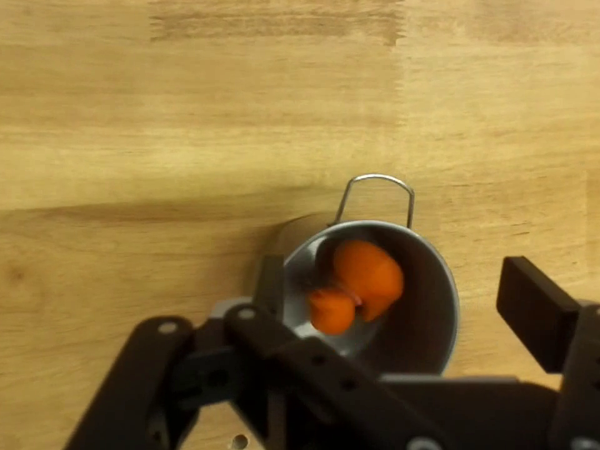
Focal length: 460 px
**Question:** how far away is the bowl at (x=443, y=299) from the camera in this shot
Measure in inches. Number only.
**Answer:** 8.5

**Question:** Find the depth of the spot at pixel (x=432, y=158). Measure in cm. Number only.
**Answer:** 27.0

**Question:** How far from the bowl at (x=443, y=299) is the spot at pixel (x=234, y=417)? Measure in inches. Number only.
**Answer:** 5.4

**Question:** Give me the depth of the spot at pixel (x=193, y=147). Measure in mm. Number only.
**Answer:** 239

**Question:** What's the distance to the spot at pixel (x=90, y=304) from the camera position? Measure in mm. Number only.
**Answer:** 238

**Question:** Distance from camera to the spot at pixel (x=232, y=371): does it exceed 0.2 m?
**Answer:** no

